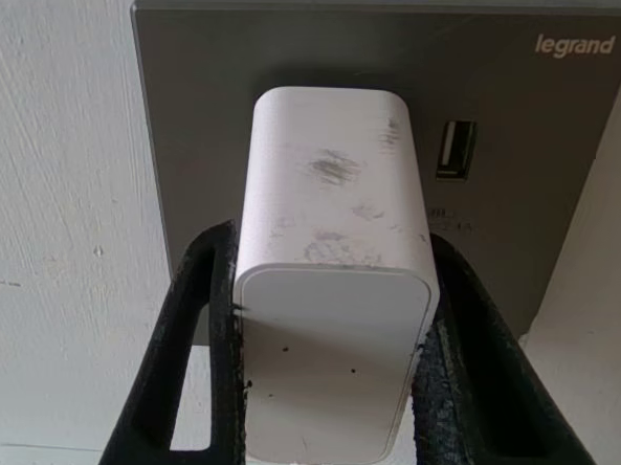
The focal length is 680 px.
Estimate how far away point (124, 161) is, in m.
0.155
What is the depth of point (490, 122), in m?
0.128
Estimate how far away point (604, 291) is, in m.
0.165
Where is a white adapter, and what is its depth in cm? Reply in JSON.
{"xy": [337, 277], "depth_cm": 9.9}
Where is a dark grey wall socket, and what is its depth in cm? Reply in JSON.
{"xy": [500, 65], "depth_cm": 12.0}
